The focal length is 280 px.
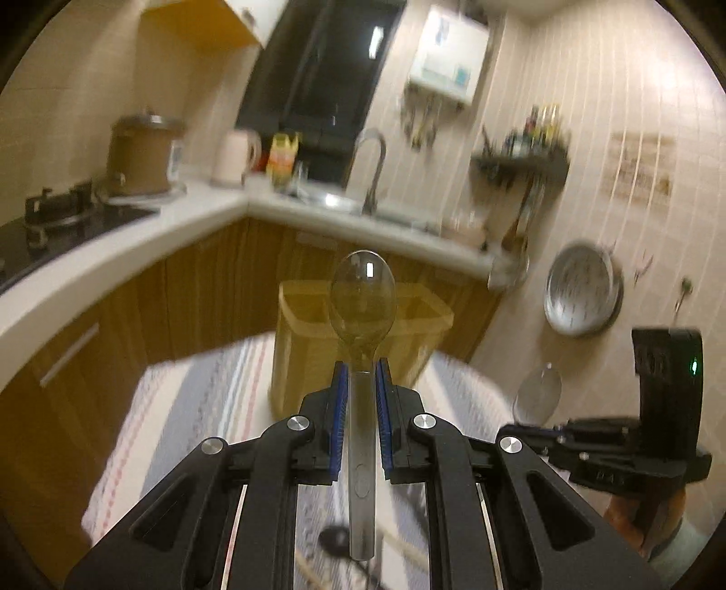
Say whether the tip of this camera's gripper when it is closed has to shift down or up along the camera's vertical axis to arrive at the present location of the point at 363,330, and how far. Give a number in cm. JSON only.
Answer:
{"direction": "up", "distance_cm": 2.2}

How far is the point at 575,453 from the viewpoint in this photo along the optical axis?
11.6 centimetres

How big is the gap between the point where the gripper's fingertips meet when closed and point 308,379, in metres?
0.137

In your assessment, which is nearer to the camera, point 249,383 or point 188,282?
point 249,383

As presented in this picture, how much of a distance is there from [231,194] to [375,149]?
812 millimetres

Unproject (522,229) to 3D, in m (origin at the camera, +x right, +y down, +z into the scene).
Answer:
(0.586, -0.262, 0.889)

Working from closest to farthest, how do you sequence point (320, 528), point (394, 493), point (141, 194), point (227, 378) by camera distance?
1. point (320, 528)
2. point (394, 493)
3. point (227, 378)
4. point (141, 194)

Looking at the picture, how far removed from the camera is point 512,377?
2.901 ft

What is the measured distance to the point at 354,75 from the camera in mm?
1159

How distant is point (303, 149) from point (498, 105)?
1086mm

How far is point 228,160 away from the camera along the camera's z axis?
0.922m

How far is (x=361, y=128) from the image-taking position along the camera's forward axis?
1.266 m

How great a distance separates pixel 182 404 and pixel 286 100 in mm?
1560

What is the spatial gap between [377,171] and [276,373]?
45.91 inches

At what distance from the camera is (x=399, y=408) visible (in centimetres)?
8.7

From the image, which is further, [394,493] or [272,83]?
[272,83]

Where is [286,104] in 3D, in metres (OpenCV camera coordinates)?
(-0.425, -1.078, 1.213)

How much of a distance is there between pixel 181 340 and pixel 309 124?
127.0 centimetres

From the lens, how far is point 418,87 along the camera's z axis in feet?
3.617

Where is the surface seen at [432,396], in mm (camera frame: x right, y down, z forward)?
(105, 146, 399)

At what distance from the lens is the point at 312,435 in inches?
2.98

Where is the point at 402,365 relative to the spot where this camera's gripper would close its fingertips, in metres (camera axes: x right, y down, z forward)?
(0.043, 0.037, 0.173)

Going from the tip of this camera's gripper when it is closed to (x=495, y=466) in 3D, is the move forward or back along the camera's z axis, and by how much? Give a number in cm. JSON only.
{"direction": "back", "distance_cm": 6.9}

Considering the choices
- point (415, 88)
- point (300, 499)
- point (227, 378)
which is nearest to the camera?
point (300, 499)

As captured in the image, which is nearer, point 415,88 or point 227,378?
point 227,378

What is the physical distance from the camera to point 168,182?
63.2 centimetres

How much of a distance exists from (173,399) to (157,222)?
37.0 centimetres
